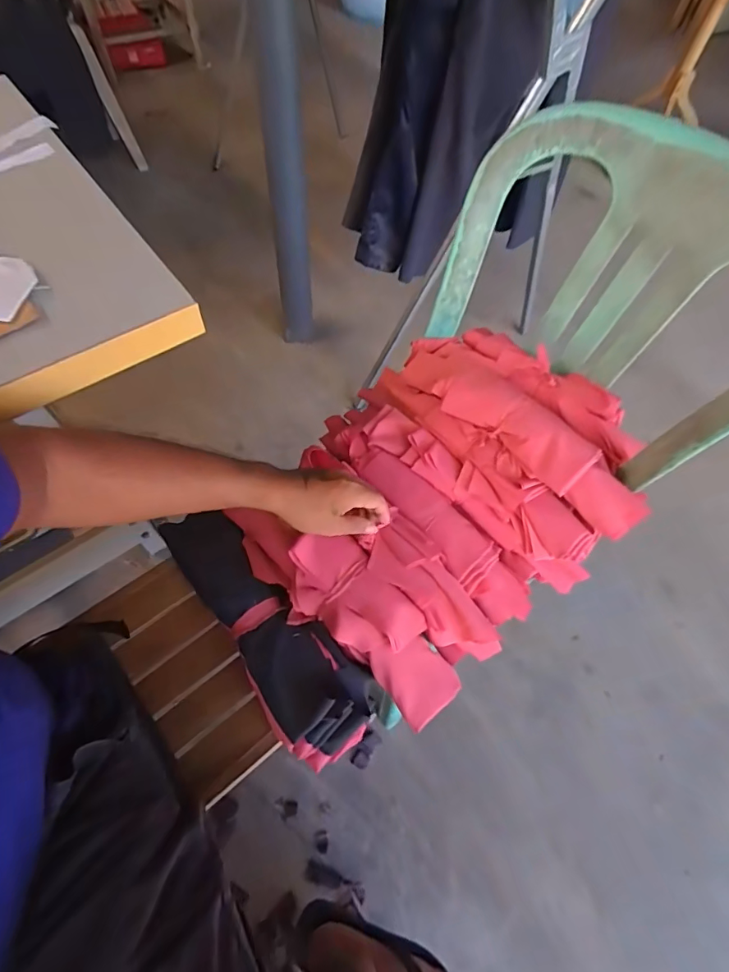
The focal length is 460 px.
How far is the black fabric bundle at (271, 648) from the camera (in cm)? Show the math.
Opposite edges: (202, 513), (355, 760)
Physical size ≈ 36.2 cm
Apparent size = √((355 - 202)² + (760 - 513)²) = 291 px
Distance = focal length × physical size / apparent size = 460 × 36.2 / 291 = 57.2 cm
